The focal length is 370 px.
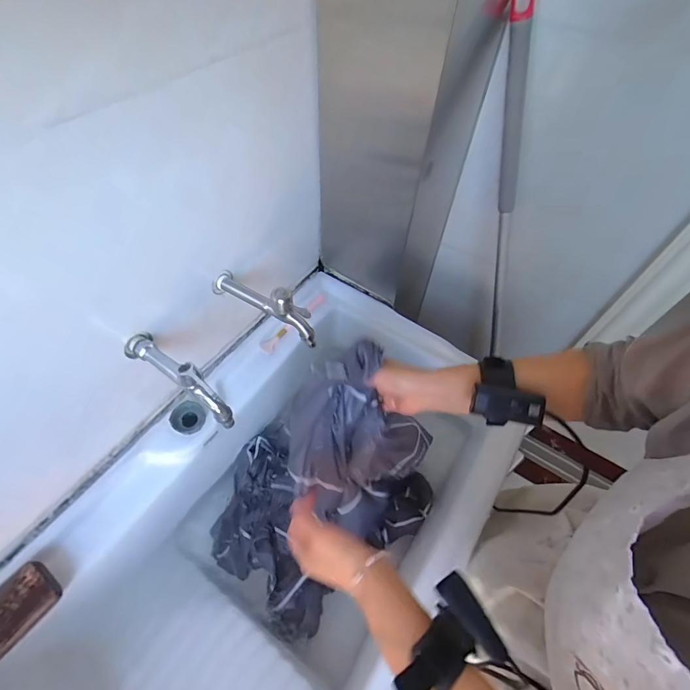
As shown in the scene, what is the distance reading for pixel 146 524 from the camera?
2.110 feet

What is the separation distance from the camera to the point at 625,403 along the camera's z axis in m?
0.364

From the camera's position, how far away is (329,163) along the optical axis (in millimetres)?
871

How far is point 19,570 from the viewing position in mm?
467

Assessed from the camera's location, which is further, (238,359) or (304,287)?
(304,287)

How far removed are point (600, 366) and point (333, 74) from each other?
135.4 cm

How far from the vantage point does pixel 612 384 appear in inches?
14.56

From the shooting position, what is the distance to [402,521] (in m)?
0.659

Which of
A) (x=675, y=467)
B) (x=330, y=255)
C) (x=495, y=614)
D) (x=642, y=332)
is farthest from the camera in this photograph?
(x=330, y=255)

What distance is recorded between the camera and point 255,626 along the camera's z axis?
558 millimetres

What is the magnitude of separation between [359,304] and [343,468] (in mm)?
377

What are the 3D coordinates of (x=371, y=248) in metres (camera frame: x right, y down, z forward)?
(0.074, -0.271, 1.050)

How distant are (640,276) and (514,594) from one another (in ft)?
1.905

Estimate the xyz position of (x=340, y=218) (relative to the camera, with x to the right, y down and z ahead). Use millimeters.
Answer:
(-11, -327, 966)

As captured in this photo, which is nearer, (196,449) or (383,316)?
(196,449)

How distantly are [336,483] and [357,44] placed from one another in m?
1.160

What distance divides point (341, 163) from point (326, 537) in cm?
78.6

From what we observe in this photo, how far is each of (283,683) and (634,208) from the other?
1007 millimetres

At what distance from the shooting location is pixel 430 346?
755mm

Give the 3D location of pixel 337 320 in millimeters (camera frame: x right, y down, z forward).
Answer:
(-16, -52, 786)

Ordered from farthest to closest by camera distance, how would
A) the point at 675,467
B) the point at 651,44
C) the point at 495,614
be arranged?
the point at 651,44
the point at 495,614
the point at 675,467

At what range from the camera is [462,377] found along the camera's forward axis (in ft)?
1.416
